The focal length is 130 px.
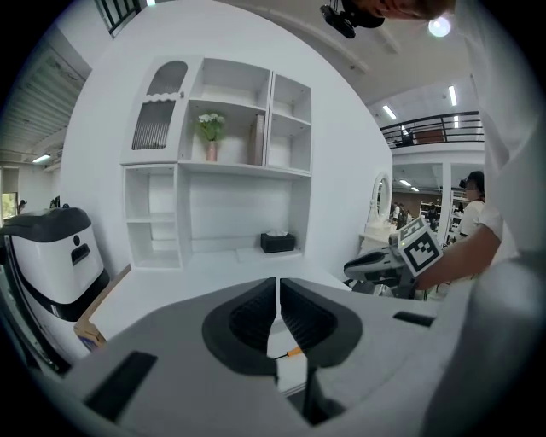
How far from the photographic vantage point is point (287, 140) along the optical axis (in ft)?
2.80

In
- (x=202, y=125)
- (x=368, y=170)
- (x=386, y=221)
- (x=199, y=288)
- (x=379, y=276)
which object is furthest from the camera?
(x=386, y=221)

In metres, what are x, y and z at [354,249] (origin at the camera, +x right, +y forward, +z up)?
(0.975, 1.399, -0.401)

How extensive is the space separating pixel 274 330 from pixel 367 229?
1.59 m

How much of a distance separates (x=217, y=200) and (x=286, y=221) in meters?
0.51

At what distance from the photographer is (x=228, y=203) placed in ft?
2.58

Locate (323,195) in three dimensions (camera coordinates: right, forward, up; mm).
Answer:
(416, 1039, 177)

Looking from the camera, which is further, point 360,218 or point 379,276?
point 360,218

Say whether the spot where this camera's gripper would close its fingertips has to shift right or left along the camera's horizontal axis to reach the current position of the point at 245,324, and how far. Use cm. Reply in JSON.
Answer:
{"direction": "left", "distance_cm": 2.6}

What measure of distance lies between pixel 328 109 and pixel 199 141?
44.37 inches

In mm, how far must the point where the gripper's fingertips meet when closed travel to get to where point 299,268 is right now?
599

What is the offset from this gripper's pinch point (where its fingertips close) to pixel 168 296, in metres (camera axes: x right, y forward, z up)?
(-0.394, 0.235, -0.238)

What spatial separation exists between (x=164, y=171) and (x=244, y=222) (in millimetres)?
561

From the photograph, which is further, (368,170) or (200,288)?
(368,170)

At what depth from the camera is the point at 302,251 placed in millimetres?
808

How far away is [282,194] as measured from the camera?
0.91m

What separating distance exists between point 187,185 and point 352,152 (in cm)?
147.3

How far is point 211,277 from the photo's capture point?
1.674 feet

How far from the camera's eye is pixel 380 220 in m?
1.52

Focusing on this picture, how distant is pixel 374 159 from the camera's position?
4.385 feet

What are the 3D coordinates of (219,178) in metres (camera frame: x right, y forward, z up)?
(-0.337, 0.743, 0.235)

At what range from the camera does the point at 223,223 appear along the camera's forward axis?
2.615 ft

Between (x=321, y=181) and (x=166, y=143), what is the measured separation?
1.03m

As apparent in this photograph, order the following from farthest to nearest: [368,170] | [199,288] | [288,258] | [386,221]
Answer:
[386,221] → [368,170] → [288,258] → [199,288]

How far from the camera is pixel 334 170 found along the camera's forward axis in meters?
1.05

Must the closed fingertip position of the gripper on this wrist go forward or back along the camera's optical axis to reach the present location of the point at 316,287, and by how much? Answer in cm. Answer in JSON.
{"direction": "back", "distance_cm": 2.5}

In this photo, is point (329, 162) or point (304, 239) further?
point (329, 162)
